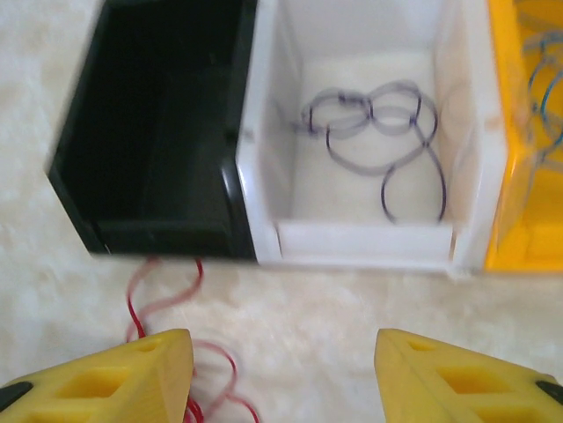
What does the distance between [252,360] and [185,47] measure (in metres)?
0.251

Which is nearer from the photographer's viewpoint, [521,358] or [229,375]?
[521,358]

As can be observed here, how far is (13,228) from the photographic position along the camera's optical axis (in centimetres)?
29.9

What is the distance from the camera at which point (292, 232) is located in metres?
0.193

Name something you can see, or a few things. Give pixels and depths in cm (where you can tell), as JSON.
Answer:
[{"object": "white bin", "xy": [352, 240], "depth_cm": 18.6}, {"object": "dark wire", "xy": [383, 192]}]

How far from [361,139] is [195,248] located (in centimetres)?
13.5

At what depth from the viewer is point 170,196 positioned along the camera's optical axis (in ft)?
0.877

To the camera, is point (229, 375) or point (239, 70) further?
point (229, 375)

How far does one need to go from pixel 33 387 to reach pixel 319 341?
0.170 meters

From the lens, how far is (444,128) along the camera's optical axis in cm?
21.1

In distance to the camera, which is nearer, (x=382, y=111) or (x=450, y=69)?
(x=450, y=69)

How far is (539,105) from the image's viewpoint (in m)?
0.217

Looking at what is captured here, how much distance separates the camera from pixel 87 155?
22.3 centimetres

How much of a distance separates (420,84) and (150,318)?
254 mm

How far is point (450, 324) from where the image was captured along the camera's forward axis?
0.646 ft

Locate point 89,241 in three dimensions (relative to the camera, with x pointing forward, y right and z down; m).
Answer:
(0.227, -0.127, 0.018)

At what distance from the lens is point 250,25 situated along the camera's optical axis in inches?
7.90

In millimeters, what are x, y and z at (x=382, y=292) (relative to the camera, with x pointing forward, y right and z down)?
(211, 62, 47)
